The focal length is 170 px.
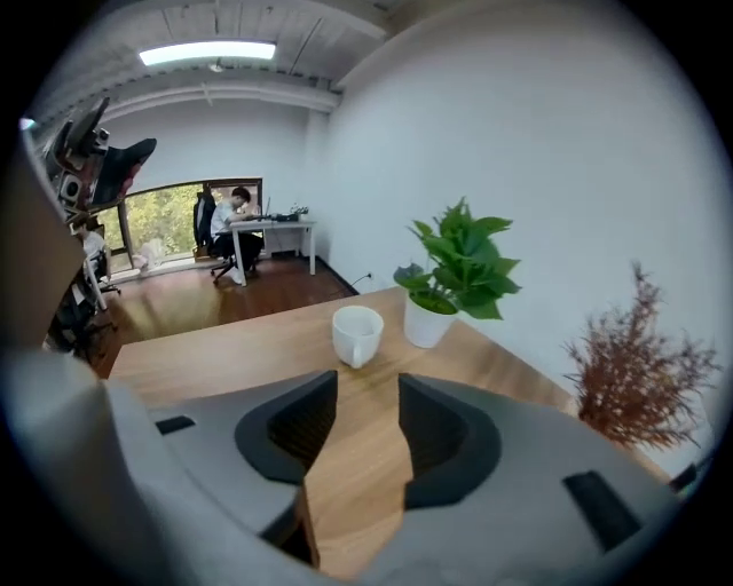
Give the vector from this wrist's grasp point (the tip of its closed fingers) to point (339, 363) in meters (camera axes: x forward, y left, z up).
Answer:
(0.187, 0.043, -0.077)

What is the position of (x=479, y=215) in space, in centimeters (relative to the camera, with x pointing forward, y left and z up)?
(74.8, -56.9, 38.3)

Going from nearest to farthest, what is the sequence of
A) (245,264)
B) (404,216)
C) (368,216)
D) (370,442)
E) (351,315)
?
(370,442) < (351,315) < (404,216) < (368,216) < (245,264)

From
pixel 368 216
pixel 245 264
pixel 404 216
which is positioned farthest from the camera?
pixel 245 264

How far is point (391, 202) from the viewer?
1.244 meters

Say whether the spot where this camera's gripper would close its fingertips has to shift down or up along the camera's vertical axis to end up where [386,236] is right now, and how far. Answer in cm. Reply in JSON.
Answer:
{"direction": "up", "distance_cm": 50.0}

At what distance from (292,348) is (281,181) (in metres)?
3.138

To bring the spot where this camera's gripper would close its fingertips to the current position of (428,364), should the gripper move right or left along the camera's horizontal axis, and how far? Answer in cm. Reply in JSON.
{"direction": "right", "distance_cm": 12.7}

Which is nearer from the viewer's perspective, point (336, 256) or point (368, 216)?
point (368, 216)

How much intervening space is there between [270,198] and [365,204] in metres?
2.063

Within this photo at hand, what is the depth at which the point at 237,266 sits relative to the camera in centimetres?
190.1

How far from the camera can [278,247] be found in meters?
2.808

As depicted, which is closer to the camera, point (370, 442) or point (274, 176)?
point (370, 442)

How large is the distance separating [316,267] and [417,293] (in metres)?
2.446

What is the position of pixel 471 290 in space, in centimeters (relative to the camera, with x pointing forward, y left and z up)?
(25.4, -16.8, 0.1)

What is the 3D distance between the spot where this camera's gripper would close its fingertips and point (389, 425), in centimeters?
18.1

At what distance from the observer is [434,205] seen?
957 millimetres

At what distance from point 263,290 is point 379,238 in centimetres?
148.6

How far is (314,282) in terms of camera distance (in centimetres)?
218.6

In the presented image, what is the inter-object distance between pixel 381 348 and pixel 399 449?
0.603ft

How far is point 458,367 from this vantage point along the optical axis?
304 millimetres

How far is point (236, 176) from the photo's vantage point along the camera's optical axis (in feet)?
6.647

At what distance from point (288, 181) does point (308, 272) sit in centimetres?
165.6

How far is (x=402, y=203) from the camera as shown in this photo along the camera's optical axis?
115.9cm

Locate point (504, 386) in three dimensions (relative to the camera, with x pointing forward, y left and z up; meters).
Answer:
(0.252, -0.261, -0.182)

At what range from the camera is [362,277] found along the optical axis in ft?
5.768

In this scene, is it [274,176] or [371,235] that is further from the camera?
[274,176]
